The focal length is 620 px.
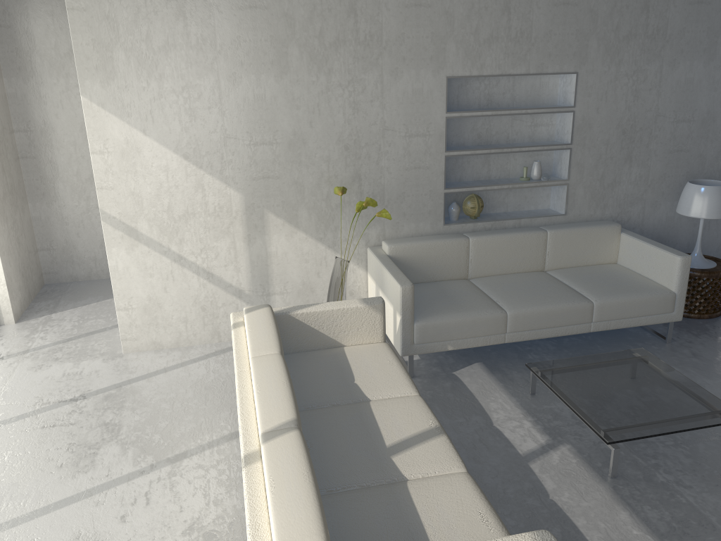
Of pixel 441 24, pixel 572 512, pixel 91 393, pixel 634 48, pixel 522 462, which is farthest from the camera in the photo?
pixel 634 48

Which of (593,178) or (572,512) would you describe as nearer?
(572,512)

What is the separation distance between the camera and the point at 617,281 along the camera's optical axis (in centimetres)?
406

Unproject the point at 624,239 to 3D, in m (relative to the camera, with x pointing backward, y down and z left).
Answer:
(-4.36, -0.22, -1.85)

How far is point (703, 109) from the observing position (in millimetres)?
4493

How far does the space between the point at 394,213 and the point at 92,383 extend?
7.12 feet

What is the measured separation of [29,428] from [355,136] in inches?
98.6

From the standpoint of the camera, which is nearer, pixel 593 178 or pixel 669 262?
pixel 669 262

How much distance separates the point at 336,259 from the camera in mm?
3770

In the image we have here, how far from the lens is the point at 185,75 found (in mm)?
3664

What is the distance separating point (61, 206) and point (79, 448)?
111 inches

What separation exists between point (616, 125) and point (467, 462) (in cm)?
273

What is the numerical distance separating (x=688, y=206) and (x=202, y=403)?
11.3ft

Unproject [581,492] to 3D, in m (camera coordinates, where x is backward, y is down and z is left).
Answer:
(-2.70, 0.96, -0.96)

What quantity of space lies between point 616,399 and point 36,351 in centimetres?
360

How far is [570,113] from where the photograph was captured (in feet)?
14.1

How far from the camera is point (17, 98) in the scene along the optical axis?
16.3 ft

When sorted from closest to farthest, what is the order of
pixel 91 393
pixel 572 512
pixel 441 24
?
pixel 572 512, pixel 91 393, pixel 441 24

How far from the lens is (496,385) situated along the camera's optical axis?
3.59 metres

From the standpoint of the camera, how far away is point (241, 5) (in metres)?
3.61

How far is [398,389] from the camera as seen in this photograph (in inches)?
112

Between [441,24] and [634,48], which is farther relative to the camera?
[634,48]

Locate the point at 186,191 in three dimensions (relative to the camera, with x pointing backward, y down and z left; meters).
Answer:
(-3.87, -0.49, 1.08)
